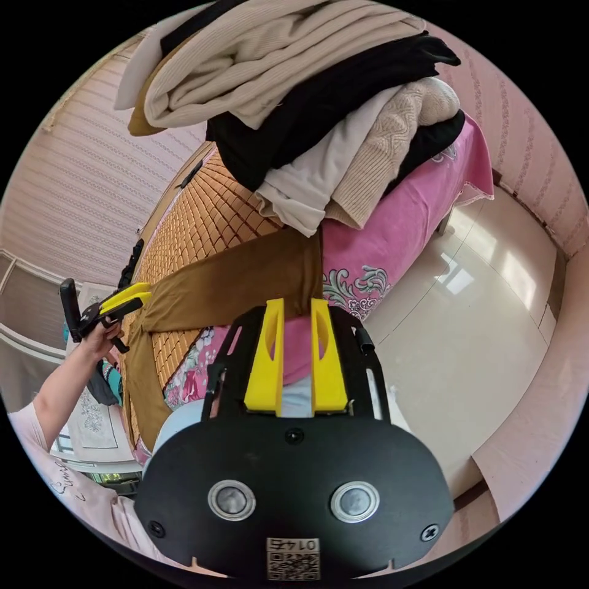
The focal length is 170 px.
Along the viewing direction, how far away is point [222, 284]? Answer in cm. around 24.7 centimetres
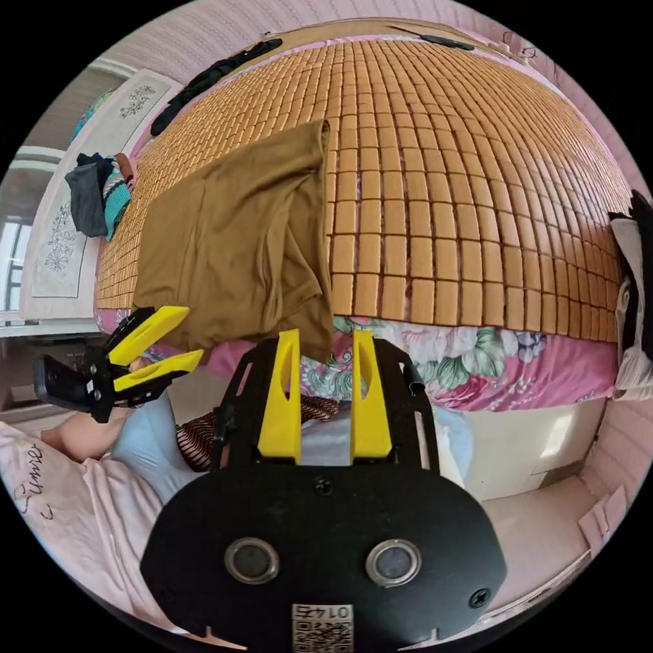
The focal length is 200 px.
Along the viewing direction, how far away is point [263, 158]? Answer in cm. around 21.4 centimetres
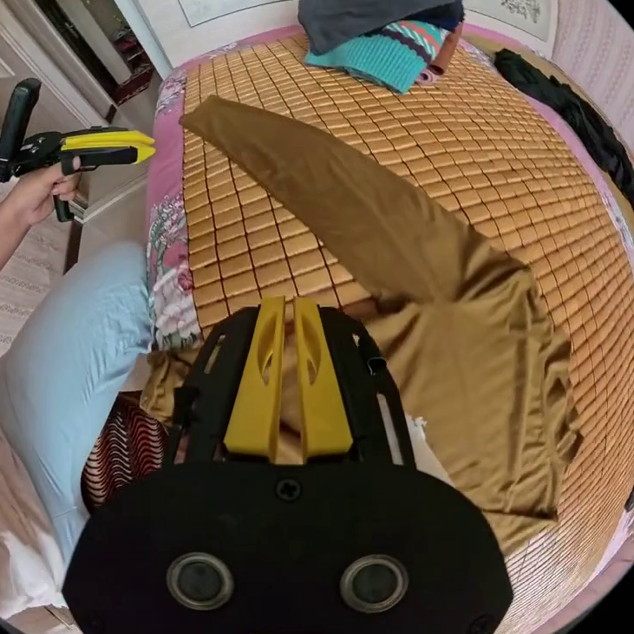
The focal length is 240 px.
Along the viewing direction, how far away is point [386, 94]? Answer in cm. around 35.8 centimetres
